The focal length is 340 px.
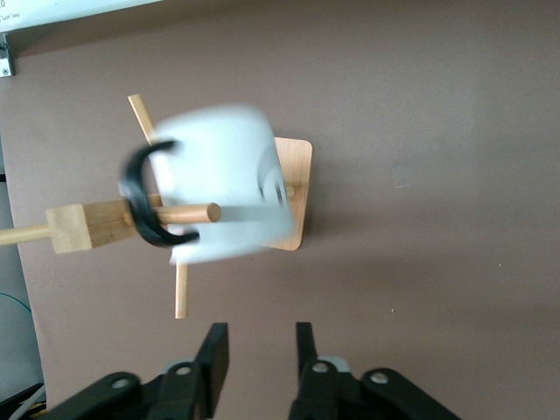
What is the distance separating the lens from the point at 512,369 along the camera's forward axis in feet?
1.49

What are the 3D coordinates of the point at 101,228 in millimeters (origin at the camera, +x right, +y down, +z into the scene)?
(-102, 8, 191)

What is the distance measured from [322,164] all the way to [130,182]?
32.0 centimetres

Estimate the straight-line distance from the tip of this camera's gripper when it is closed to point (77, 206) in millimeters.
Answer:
121

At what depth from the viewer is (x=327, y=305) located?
0.50 m

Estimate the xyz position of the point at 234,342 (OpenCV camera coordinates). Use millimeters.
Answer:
(-78, 208, 546)

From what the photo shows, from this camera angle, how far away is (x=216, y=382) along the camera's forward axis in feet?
0.45

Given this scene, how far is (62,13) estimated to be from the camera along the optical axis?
21.48 inches

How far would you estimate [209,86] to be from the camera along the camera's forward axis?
1.644ft

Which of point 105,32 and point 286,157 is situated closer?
point 286,157

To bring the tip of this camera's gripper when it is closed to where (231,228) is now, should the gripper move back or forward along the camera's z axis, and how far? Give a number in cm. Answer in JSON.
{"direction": "forward", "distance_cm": 6.0}

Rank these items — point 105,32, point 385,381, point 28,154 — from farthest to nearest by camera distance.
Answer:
point 28,154 → point 105,32 → point 385,381

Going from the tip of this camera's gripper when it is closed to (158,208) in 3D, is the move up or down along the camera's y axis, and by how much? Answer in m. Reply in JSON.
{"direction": "up", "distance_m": 0.065}

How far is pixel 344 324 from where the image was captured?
50.1 cm

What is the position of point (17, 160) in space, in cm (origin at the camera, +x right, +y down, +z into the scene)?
(-47.5, -9.5, 60.0)

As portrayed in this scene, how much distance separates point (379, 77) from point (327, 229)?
0.712 feet

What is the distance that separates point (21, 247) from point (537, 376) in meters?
0.86

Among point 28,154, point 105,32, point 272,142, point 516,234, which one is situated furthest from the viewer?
point 28,154

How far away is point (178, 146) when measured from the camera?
8.86 inches

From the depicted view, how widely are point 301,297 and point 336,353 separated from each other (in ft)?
0.33

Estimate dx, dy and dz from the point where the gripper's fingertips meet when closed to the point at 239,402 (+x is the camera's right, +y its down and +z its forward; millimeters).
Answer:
(-62, 249, 394)

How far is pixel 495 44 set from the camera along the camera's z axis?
41.2 cm

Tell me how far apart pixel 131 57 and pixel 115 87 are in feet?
0.18

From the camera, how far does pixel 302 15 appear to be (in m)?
0.46

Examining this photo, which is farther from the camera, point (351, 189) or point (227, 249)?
point (351, 189)

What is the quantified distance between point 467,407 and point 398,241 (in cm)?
25.5
